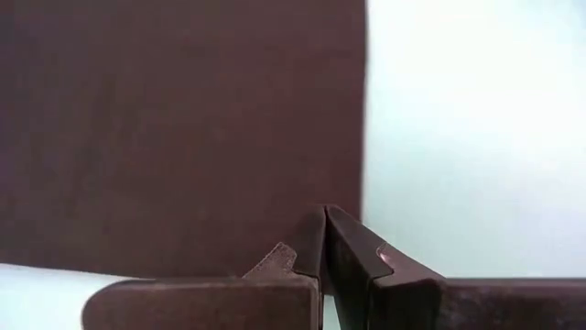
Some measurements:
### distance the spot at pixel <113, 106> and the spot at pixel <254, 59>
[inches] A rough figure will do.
~3 in

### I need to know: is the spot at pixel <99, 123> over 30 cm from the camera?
no

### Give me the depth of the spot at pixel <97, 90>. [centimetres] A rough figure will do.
~16 cm

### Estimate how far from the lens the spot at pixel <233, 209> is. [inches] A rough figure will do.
~6 in

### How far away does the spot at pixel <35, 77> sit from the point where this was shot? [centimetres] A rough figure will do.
~16 cm

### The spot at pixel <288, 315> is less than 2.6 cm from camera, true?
no

